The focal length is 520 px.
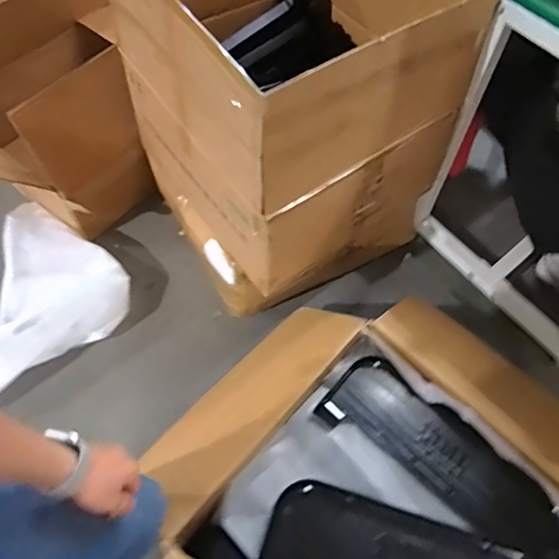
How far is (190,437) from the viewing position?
1087 mm

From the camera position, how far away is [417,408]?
1071 millimetres

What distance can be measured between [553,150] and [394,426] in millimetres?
993

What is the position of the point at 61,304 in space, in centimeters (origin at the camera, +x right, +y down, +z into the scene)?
(-54.6, 5.9, 134.2)

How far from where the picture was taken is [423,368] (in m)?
1.036

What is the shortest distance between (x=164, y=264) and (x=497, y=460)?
961 millimetres

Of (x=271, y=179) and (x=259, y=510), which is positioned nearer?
(x=271, y=179)

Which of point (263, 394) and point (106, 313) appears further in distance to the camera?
point (106, 313)

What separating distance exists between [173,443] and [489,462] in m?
0.624

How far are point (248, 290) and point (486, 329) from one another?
25.66 inches

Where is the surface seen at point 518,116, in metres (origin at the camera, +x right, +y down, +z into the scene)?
(0.744, -0.507, 1.530)

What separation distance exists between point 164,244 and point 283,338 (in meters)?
0.521

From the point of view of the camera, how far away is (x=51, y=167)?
4.399ft

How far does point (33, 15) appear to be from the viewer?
1.417 m

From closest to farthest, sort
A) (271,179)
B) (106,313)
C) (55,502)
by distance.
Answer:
(55,502), (271,179), (106,313)

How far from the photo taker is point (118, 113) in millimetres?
1297

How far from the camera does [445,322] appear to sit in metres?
1.146

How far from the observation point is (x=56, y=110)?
124.7 centimetres

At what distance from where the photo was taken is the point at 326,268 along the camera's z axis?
1.366 metres

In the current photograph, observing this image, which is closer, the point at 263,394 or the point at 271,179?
the point at 271,179

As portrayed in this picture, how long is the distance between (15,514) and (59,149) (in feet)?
3.251

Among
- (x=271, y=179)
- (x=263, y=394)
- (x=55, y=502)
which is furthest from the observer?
(x=263, y=394)

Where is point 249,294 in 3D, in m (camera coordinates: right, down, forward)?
(-0.073, 0.033, 1.299)
